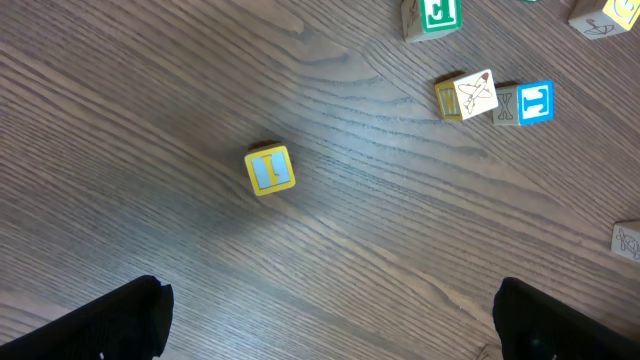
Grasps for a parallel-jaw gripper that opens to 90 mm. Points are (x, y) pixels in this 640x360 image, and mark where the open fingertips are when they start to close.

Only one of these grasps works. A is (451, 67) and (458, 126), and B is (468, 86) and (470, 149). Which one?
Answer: A

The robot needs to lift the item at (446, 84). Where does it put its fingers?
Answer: [[448, 50], [467, 138]]

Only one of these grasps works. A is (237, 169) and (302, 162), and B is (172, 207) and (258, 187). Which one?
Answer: A

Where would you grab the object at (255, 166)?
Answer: [[237, 174], [303, 155]]

